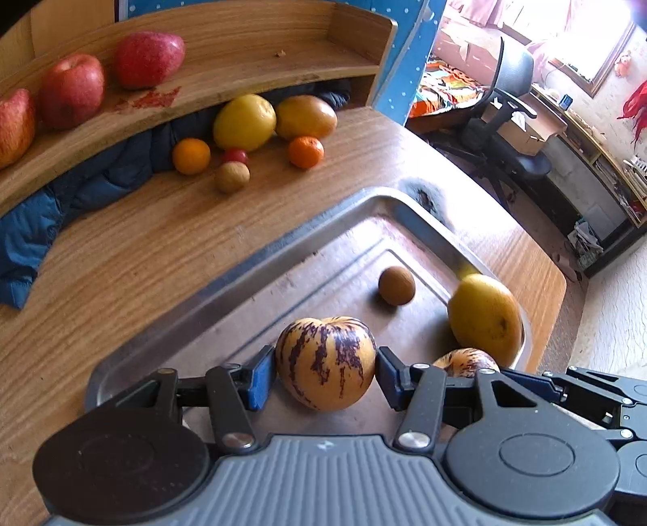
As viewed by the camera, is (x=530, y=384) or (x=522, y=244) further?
(x=522, y=244)

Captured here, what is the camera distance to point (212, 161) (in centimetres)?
25.8

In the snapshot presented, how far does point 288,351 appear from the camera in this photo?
0.133 m

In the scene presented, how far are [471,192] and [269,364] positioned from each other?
0.311 metres

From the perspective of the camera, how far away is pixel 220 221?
226mm

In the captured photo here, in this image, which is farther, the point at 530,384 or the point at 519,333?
the point at 519,333

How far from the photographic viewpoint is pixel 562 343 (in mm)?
1178

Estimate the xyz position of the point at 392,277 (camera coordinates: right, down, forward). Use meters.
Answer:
(0.047, -0.001, 0.206)

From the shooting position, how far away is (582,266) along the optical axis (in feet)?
5.176

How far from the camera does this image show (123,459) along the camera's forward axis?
0.045 m

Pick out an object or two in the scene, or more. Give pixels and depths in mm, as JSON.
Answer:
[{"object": "small brown fruit", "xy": [396, 285], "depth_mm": 205}, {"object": "large mango", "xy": [485, 313], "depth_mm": 178}, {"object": "steel tray", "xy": [259, 259], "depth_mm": 200}]

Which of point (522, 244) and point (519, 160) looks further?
point (519, 160)

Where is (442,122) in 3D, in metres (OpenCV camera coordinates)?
(0.697, -0.935, 1.513)

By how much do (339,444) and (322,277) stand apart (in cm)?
16.3

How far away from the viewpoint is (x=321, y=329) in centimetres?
13.2

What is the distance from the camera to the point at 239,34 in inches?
9.97

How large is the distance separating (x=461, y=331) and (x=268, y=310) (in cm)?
13.4

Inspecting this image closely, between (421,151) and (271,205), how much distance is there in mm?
218
